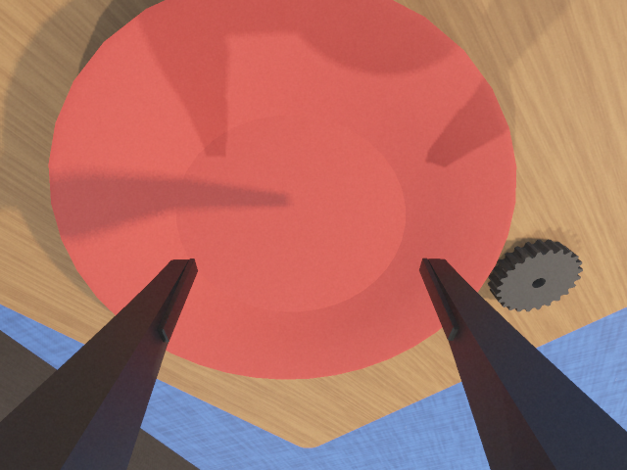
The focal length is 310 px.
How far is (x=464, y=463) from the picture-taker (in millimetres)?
374

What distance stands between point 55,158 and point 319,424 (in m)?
0.30

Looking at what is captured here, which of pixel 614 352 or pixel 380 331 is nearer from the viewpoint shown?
pixel 380 331

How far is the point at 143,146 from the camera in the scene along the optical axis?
139 mm

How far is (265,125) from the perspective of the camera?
0.473 feet

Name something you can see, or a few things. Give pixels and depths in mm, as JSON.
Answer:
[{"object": "plate", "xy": [283, 176], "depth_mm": 158}, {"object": "gear", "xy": [534, 275], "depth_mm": 194}]

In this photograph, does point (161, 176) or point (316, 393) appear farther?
point (316, 393)

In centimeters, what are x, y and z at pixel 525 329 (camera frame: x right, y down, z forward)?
(16.3, 7.3, 24.0)

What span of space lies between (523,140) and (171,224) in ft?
0.62

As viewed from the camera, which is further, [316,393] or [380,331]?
[316,393]

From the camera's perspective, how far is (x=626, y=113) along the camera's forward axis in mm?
153

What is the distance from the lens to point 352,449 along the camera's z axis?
0.34 metres

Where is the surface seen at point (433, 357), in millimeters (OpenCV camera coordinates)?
(98, 100, 254)

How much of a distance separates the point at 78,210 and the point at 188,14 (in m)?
0.10

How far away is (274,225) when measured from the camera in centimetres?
17.4

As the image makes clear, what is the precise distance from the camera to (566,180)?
0.562ft

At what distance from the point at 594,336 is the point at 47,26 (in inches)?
15.38

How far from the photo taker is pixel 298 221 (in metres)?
0.17
